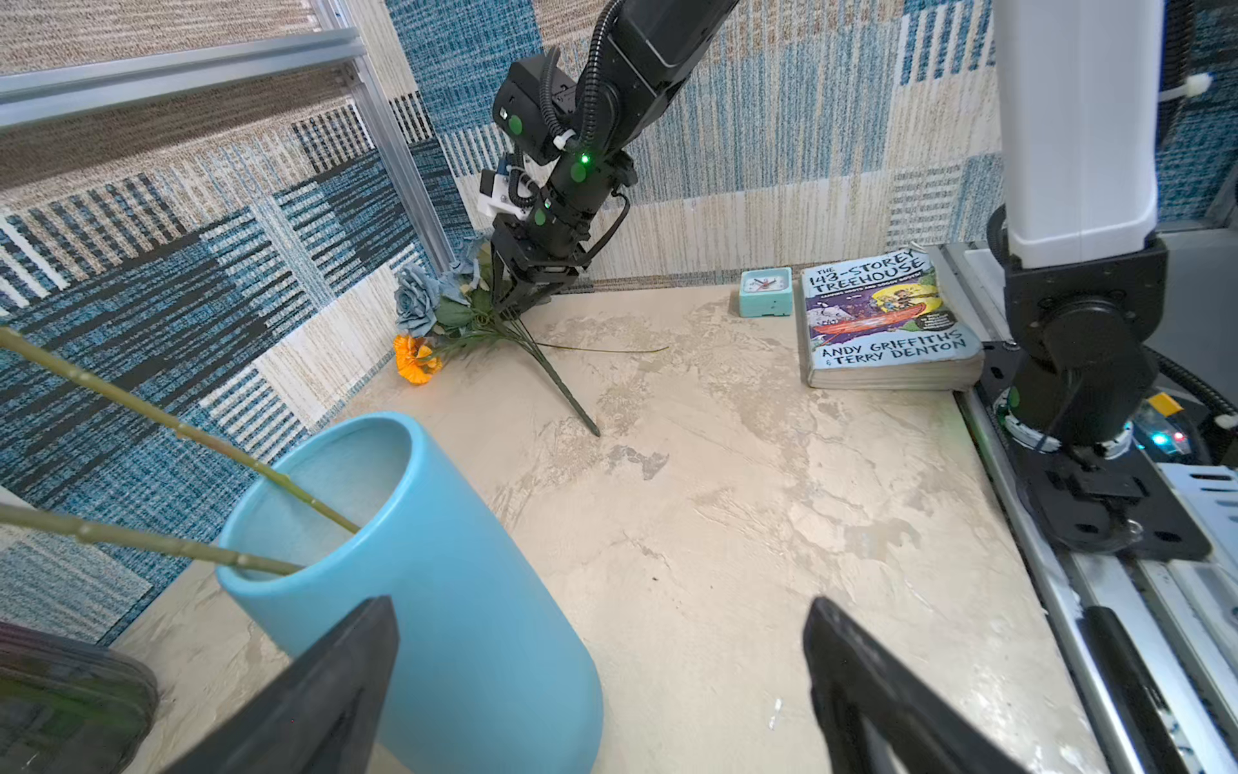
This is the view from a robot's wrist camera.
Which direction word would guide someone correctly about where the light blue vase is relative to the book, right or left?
Left.
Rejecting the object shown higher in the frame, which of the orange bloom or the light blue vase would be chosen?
The light blue vase.
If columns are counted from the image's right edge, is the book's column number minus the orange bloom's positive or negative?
Negative.
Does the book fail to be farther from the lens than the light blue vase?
No.
